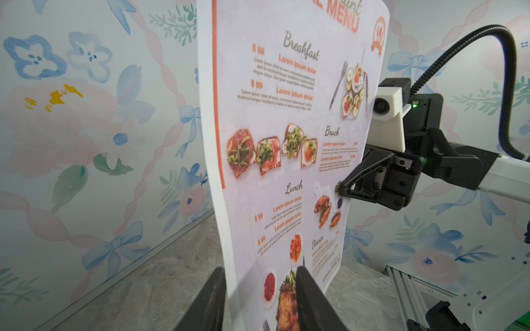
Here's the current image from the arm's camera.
Q1. How should the TCP move, along its own three axes, to reach the menu, in centimetres? Digits only. Count right and down and forward as positive.
A1. 1.8, -9.3, 6.1

